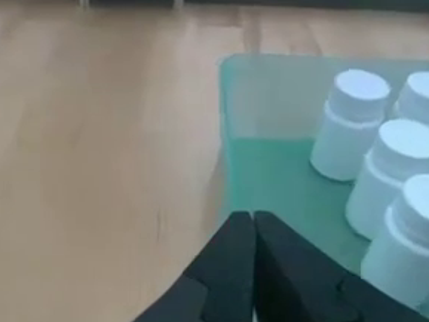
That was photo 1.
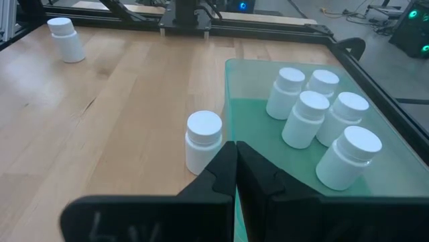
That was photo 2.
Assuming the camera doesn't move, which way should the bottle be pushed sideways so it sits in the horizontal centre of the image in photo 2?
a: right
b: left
b: left
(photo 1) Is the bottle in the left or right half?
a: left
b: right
b: right
